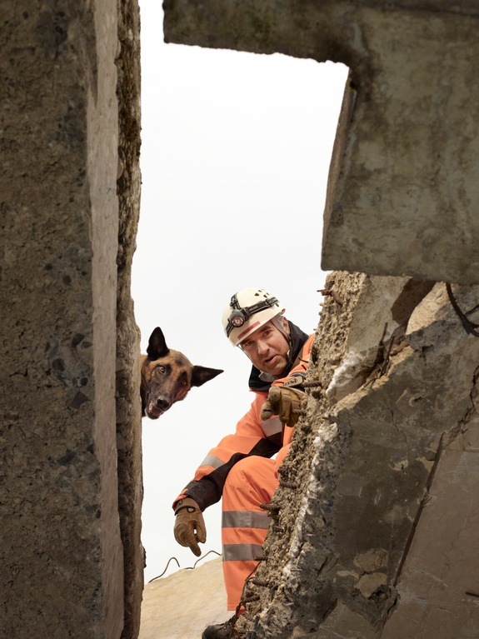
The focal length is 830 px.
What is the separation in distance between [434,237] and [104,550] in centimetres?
126

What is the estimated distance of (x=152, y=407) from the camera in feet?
15.4

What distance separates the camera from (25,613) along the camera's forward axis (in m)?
2.26

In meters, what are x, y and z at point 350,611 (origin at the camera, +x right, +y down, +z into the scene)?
(0.34, 0.89, 2.52)

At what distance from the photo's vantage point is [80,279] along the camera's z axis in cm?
185

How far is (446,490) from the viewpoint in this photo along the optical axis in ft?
7.59

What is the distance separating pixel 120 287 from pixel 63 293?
1.39 ft

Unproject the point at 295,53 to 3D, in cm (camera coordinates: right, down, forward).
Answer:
(10, -49, 152)

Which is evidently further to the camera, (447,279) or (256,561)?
(256,561)

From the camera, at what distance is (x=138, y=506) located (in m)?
2.83

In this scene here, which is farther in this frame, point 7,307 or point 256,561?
point 256,561

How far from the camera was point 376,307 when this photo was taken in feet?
7.66

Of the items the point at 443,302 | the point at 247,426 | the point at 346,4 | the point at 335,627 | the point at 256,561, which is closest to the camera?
the point at 346,4

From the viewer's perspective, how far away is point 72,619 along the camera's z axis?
2277 mm

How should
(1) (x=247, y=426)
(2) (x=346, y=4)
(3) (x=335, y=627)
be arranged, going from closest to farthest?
(2) (x=346, y=4)
(3) (x=335, y=627)
(1) (x=247, y=426)

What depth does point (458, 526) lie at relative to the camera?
2.36 metres

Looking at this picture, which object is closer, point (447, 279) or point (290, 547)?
point (447, 279)

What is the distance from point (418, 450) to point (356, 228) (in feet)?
2.91

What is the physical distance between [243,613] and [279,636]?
537mm

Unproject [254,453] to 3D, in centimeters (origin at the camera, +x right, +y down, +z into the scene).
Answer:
(7, 66, 407)

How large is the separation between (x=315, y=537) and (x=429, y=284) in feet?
2.77

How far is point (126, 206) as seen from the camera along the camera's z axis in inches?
87.2

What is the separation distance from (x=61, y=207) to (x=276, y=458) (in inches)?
78.2
